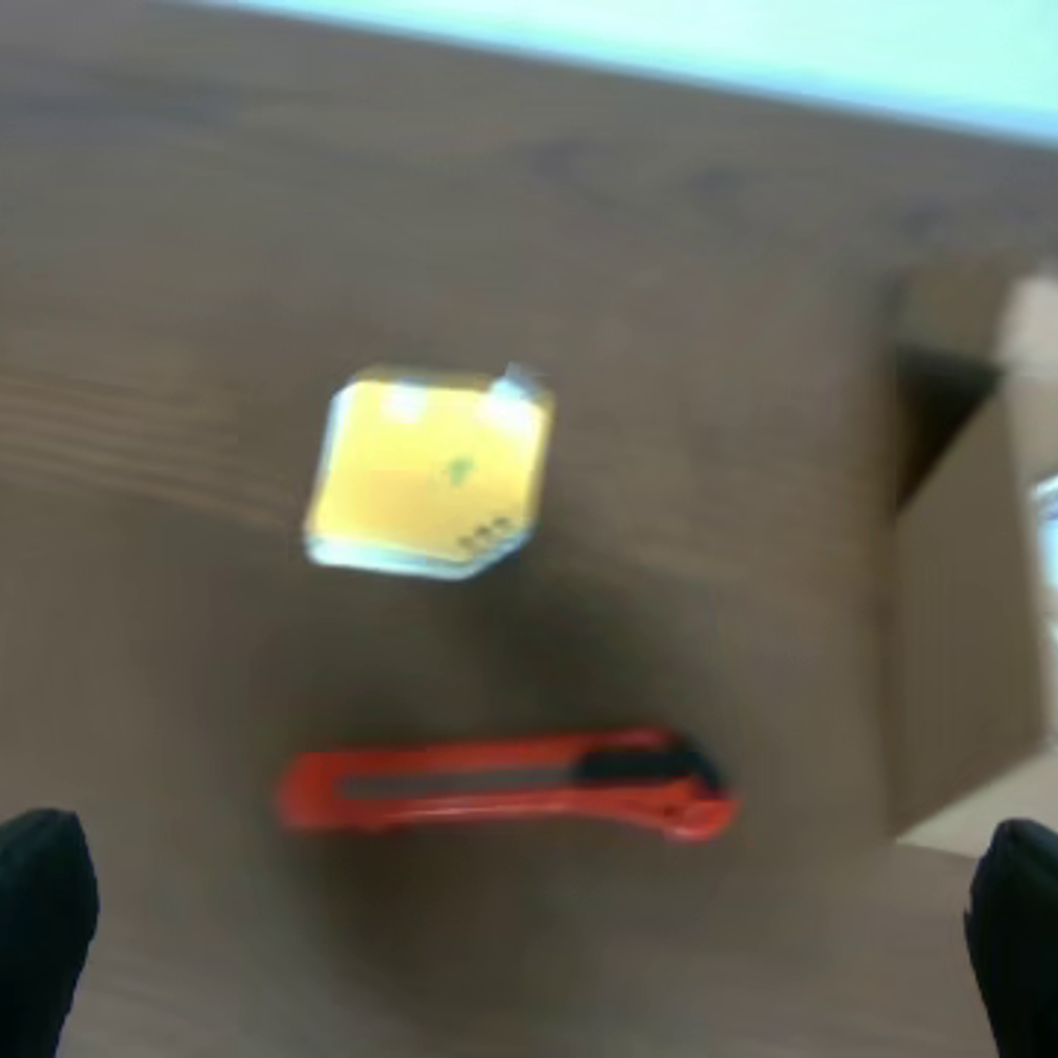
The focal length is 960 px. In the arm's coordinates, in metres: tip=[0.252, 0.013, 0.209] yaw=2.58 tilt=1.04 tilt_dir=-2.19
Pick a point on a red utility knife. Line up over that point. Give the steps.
Red utility knife: pixel (633, 777)
Going straight down, the gripper lands at: (447, 1056)
Gap right in the image: about 0.057 m
Gap up in the image: about 0.083 m
Image right, in the arm's axes = (cos(yaw), sin(yaw)) = (cos(2.58), sin(2.58)) = (-0.846, 0.533)
Image up, in the arm's axes = (-sin(yaw), cos(yaw)) = (-0.533, -0.846)
Move = gap right * image right + gap up * image up = 0.057 * (-0.846, 0.533) + 0.083 * (-0.533, -0.846) = (-0.092, -0.040) m
Target = tip + move = (0.252, 0.013) + (-0.092, -0.040) = (0.160, -0.027) m
Distance to move = sqrt((-0.092)^2 + (-0.040)^2) = 0.100 m
Already lined up (within 0.02 m)? 0.100 >= 0.02, so no
